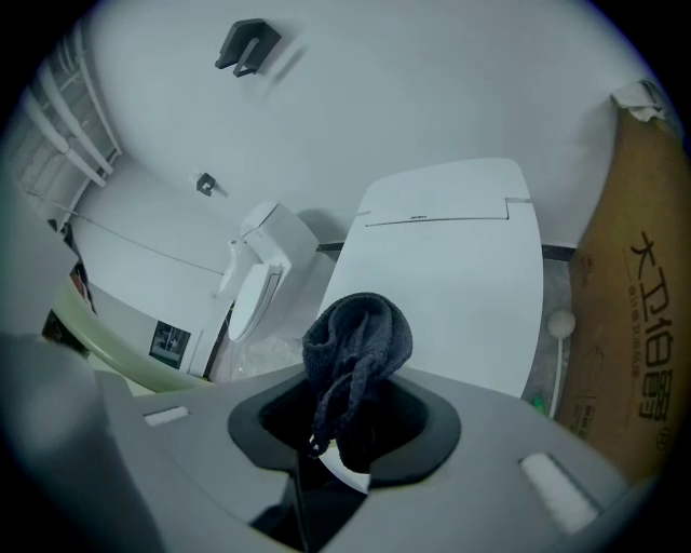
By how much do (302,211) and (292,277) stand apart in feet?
1.52

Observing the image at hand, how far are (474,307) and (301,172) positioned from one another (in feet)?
2.74

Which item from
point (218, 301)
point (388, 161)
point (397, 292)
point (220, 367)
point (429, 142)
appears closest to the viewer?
point (397, 292)

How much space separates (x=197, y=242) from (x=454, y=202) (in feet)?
8.65

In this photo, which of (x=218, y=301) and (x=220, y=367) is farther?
(x=218, y=301)

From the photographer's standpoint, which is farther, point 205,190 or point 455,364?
point 205,190

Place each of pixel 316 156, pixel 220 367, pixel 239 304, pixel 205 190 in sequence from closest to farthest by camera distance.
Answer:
pixel 316 156 → pixel 239 304 → pixel 205 190 → pixel 220 367

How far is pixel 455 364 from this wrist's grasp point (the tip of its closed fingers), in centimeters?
17.5

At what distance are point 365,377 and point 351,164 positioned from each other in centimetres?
69.6

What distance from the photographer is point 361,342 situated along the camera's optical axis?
0.294 ft

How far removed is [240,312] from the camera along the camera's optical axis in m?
0.78

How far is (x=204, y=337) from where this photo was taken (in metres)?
1.86

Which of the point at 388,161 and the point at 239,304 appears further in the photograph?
the point at 239,304

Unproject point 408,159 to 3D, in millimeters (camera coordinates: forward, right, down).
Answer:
(443, 209, -405)

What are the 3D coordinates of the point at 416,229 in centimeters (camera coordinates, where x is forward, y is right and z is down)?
(30.2, 14.2, -10.5)

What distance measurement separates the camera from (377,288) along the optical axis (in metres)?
0.30

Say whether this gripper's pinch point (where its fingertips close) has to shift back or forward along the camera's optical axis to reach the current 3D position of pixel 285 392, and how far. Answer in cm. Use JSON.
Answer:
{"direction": "back", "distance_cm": 4.4}

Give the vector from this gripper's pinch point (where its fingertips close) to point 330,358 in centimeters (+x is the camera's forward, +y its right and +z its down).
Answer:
(-2.4, -0.1, -1.2)

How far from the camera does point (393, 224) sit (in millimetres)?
345

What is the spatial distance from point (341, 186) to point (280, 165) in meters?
0.33

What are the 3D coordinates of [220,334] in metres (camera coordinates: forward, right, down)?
(2.023, -1.866, 0.786)

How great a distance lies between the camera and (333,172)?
0.62 metres

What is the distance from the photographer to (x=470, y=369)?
0.16 metres

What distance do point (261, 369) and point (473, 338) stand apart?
1.49 m

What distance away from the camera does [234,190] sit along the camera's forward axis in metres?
1.00

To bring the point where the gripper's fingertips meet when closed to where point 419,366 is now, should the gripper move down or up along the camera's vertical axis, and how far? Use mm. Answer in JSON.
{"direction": "down", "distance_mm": 67}

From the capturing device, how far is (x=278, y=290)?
759 mm
